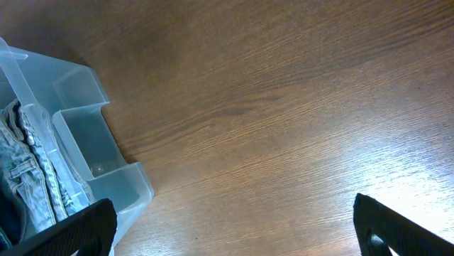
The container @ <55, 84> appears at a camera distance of 0.359 meters.
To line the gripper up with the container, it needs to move 0.269 meters to the left.
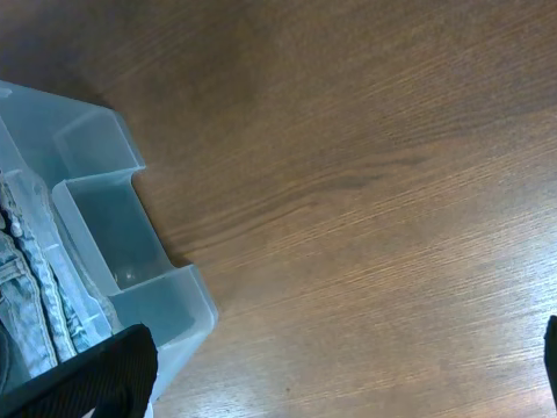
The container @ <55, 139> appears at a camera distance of 0.366 meters.
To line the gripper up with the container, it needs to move 0.276 meters to the left.
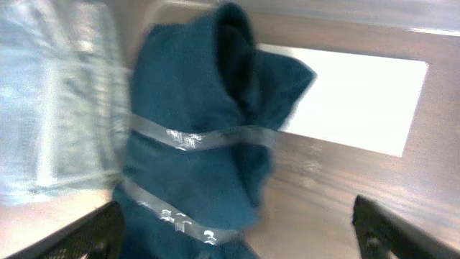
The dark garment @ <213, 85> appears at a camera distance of 0.131 meters.
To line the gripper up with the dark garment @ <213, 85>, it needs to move 0.009 meters to the left.
